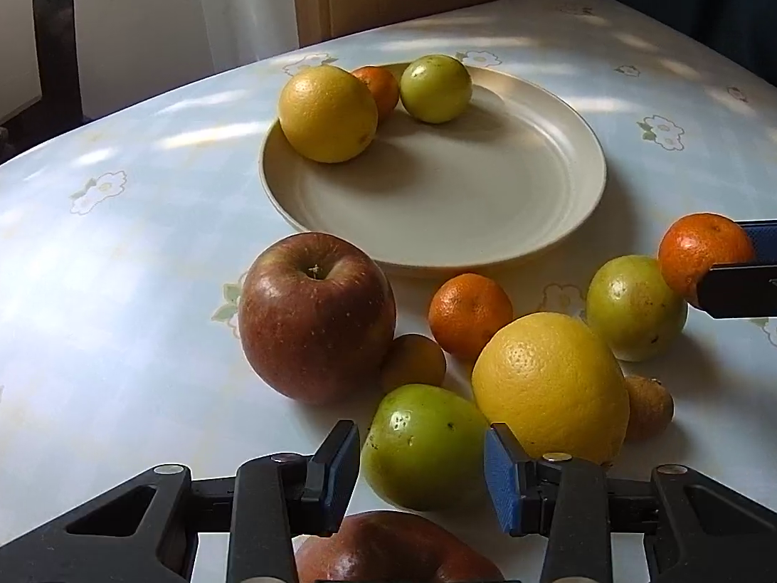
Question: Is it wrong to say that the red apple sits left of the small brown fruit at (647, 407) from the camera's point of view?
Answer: No

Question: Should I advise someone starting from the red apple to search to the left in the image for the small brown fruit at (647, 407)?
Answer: No

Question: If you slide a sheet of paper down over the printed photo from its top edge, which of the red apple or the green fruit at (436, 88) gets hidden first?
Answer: The green fruit

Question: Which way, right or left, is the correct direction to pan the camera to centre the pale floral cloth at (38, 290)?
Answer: Left

